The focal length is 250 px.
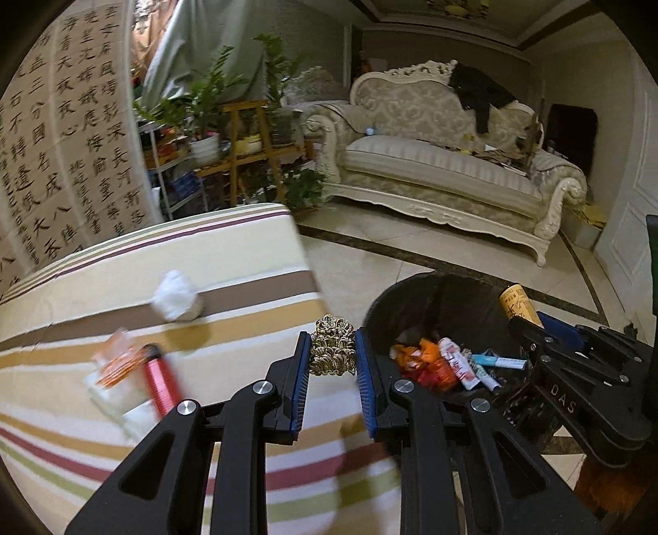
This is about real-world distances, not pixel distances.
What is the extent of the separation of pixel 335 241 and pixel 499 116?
5.325 feet

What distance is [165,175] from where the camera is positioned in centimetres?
106.1

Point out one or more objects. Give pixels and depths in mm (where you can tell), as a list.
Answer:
- white crumpled tissue [178, 296]: 168 mm
- tiled floor [370, 255]: 1300 mm
- cream sofa [444, 173]: 1219 mm
- striped table [230, 251]: 260 mm
- red tube [161, 381]: 124 mm
- clear orange-printed wrapper [113, 373]

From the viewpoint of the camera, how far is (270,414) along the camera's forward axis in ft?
0.22

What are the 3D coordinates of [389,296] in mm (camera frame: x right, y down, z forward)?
(75, 25, 323)

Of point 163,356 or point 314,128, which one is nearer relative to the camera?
point 163,356

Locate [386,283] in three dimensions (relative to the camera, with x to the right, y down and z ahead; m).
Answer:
(0.251, 0.033, 1.145)

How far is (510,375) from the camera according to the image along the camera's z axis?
266 mm

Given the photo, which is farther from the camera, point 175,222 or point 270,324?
point 175,222

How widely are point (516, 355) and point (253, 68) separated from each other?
1814mm

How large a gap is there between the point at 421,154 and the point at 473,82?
3.163 feet

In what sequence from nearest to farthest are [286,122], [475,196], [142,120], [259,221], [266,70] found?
[259,221] < [142,120] < [266,70] < [286,122] < [475,196]

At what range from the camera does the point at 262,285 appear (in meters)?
0.22

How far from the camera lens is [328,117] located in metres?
1.32

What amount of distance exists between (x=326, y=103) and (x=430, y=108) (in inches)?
32.46

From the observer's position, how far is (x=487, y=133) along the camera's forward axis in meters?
1.41

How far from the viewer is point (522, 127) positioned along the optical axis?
1.26 metres

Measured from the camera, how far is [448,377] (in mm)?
279
